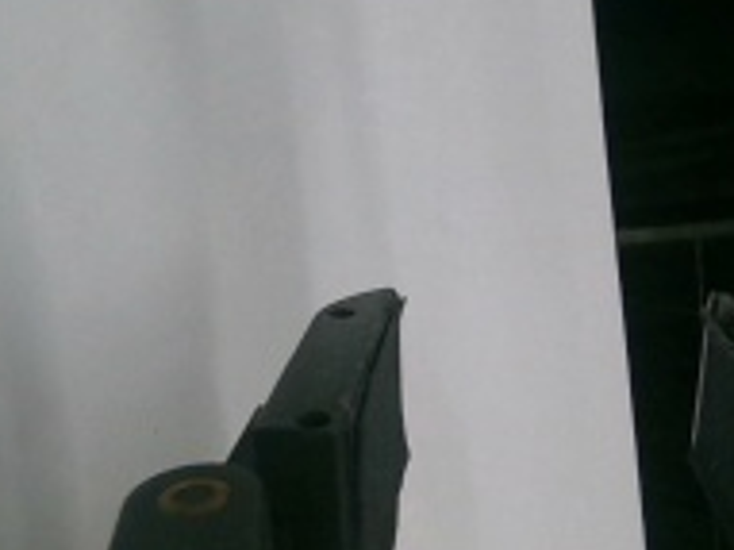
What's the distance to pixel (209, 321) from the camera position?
13.8 centimetres.
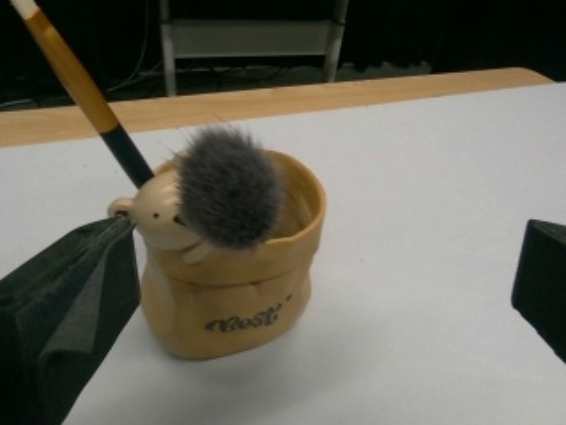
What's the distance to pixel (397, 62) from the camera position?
229.0 centimetres.
